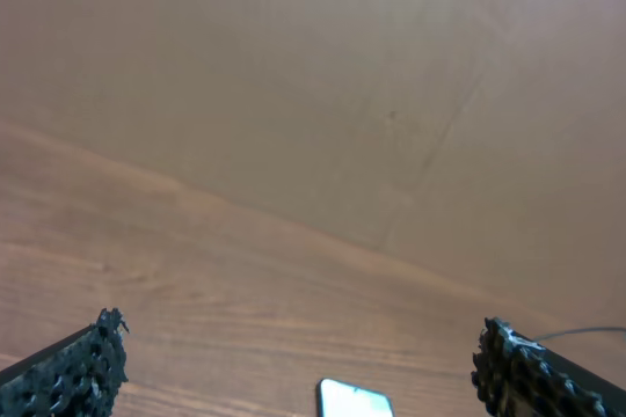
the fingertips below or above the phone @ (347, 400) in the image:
Above
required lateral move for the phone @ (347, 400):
Right
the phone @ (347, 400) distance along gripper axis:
16.5 cm
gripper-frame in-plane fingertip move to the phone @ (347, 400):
3.9 cm right; 24.3 cm down
